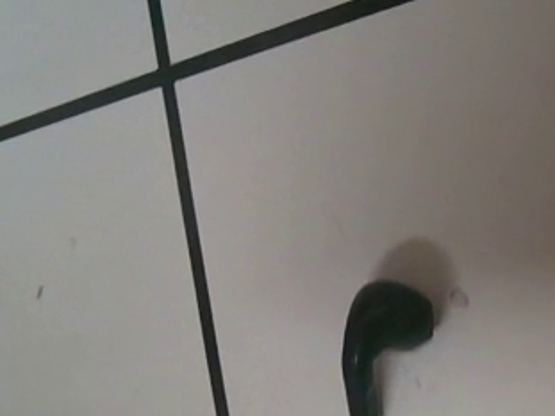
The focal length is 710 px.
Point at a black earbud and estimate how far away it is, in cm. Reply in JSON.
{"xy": [391, 315], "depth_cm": 13.3}
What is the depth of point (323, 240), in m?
0.147
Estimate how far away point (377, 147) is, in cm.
13.9
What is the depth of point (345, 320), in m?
0.148
